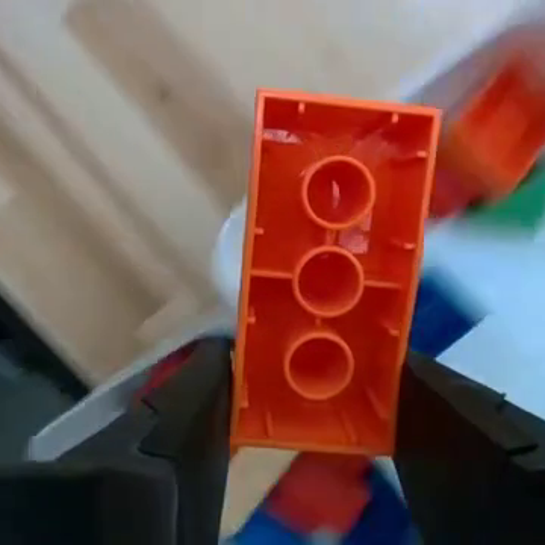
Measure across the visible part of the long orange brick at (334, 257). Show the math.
Actual size ~ 6.4 cm
Edges: (316, 450), (349, 100)
Apparent size = sqrt((349 - 316)**2 + (450 - 100)**2) = 352 px
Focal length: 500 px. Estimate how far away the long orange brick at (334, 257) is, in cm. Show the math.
Depth = focal length * actual size / apparent size = 500 * 6.4 / 352 = 9.1 cm
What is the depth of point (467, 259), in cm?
23.5
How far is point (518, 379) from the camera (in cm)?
24.8
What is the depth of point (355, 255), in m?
0.096
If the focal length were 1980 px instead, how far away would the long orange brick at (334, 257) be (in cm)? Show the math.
Depth = focal length * actual size / apparent size = 1980 * 6.4 / 352 = 36.0 cm
